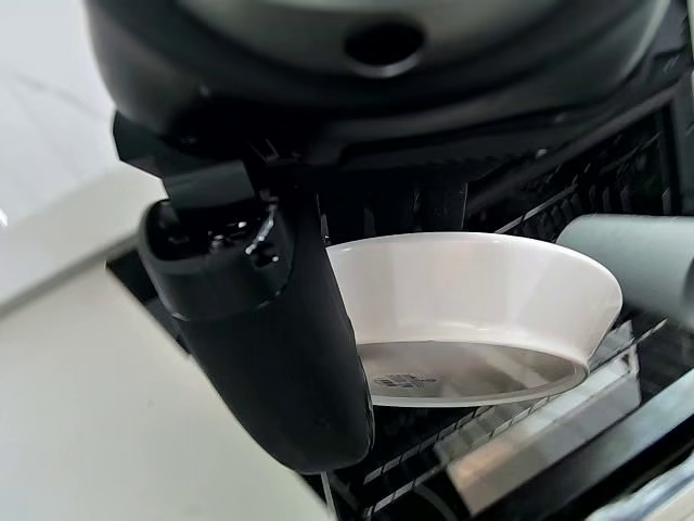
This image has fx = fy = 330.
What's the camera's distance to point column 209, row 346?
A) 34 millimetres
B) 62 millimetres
B
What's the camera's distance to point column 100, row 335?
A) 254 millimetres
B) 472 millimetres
A
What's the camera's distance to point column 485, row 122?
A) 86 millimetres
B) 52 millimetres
B
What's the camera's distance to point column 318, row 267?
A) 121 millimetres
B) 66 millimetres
B
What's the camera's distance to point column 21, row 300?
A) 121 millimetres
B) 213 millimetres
B
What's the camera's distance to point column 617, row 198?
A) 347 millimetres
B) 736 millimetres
A
